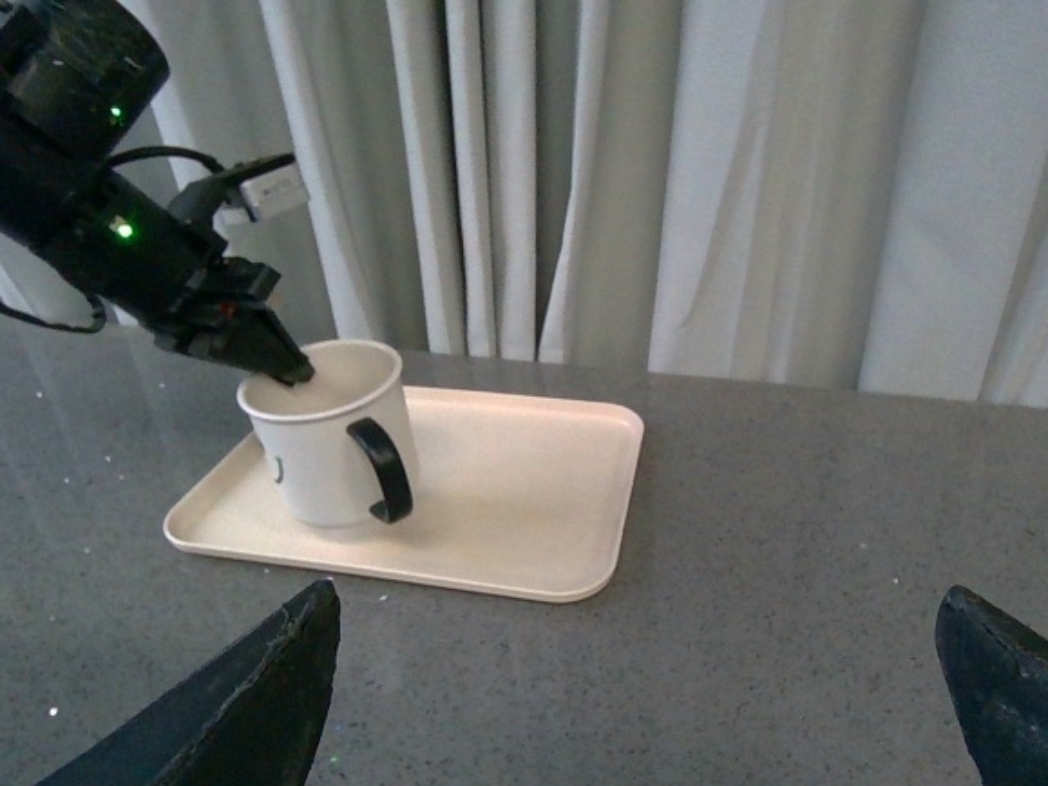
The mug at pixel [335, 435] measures 8.6 centimeters across.
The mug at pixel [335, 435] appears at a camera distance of 41.2 centimeters.
